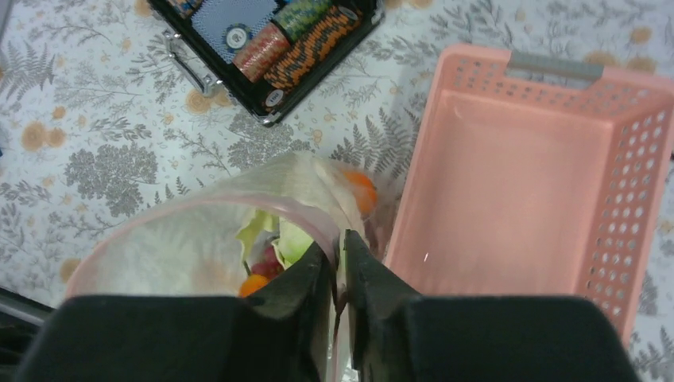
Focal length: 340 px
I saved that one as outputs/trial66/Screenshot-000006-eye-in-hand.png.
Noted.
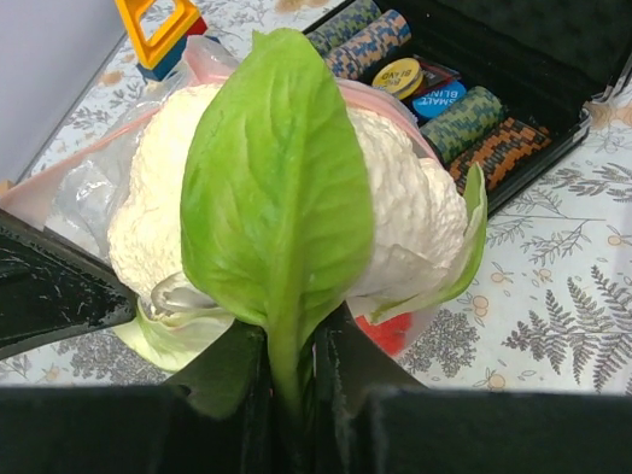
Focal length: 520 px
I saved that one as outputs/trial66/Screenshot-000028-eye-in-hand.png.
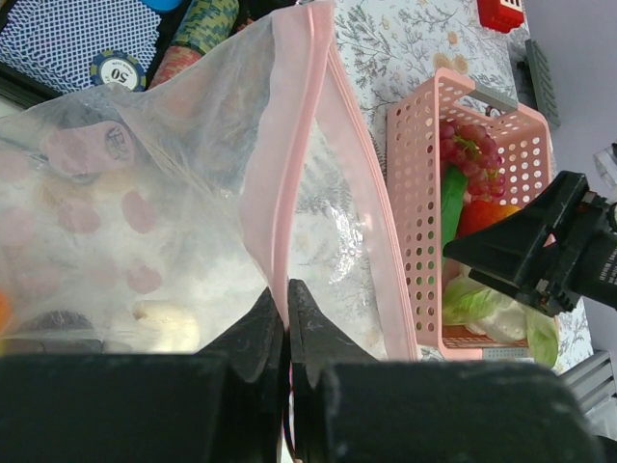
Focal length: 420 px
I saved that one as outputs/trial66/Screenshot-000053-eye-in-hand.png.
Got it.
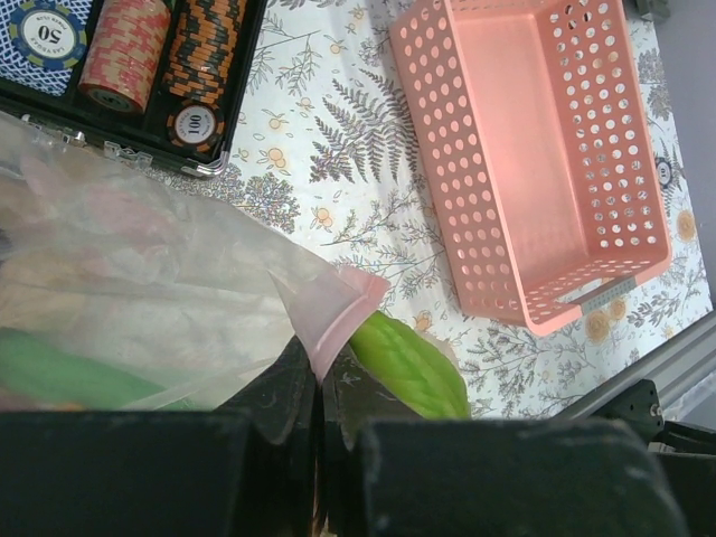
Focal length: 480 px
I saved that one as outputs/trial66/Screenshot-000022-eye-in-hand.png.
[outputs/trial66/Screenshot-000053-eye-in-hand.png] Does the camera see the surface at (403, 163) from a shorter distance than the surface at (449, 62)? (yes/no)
Yes.

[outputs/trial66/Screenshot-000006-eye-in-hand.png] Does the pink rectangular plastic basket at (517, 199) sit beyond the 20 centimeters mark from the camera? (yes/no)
Yes.

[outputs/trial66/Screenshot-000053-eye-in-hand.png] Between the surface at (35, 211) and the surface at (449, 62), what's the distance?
Around 53.6 centimeters.

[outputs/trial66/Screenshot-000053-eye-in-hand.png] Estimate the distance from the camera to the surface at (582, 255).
Around 33.7 centimeters.

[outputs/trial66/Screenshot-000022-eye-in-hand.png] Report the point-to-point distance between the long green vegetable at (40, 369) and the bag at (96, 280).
Estimated: 6.5 centimeters.

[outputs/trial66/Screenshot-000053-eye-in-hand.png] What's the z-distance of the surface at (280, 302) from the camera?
Looks like 11.5 centimeters.

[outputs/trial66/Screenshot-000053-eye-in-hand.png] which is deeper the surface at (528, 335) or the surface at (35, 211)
The surface at (528, 335) is deeper.

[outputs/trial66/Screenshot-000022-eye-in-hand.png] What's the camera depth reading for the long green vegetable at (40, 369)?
Looks like 28.6 centimeters.

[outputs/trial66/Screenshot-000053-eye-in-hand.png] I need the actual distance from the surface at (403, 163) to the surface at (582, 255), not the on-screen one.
Around 19.2 centimeters.

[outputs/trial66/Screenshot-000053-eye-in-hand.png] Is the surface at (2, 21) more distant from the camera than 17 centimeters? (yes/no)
Yes.

